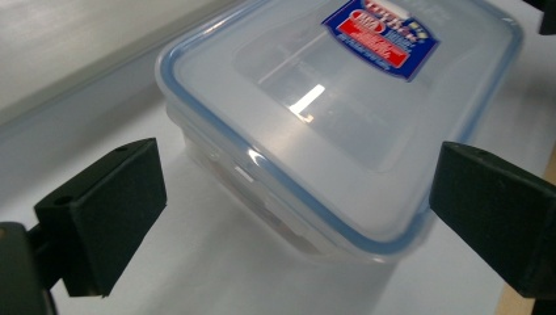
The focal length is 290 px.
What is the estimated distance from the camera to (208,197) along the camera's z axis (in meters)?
0.162

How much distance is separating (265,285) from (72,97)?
0.162 metres

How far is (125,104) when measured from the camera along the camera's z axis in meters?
0.181

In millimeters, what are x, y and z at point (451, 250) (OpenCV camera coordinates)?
(107, 57, 174)

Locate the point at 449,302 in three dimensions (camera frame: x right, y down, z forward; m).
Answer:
(0.096, 0.081, 0.158)

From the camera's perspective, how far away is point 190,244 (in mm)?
148

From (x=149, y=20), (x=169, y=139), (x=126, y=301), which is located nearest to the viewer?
(x=126, y=301)

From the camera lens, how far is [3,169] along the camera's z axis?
0.149m

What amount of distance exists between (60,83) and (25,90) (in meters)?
0.016

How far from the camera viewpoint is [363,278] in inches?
6.13

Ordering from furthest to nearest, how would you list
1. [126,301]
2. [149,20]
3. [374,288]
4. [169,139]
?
1. [149,20]
2. [169,139]
3. [374,288]
4. [126,301]

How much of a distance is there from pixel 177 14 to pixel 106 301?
0.608ft

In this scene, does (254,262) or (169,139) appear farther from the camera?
(169,139)

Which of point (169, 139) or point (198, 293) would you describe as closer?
point (198, 293)

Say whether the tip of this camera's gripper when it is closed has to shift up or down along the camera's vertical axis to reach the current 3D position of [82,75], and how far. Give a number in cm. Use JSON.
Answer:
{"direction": "up", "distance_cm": 5.1}

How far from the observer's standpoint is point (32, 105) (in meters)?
0.156

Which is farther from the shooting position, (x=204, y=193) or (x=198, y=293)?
(x=204, y=193)

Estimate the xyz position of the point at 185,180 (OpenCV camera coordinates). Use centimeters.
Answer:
(-5.3, 1.3, 16.4)

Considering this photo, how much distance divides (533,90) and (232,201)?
0.302m

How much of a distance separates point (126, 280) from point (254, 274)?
61mm

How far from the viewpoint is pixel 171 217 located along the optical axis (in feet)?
0.500

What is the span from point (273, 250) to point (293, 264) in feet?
0.041

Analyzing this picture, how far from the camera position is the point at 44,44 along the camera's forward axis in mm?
172

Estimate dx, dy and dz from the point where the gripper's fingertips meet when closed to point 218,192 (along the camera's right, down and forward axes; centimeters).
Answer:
(-4.4, 1.8, 5.3)

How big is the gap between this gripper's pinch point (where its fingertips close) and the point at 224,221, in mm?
69

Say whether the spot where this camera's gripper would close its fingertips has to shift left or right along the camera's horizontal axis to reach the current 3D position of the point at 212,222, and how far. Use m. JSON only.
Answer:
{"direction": "left", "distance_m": 0.045}

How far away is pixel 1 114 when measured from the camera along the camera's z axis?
0.148 metres
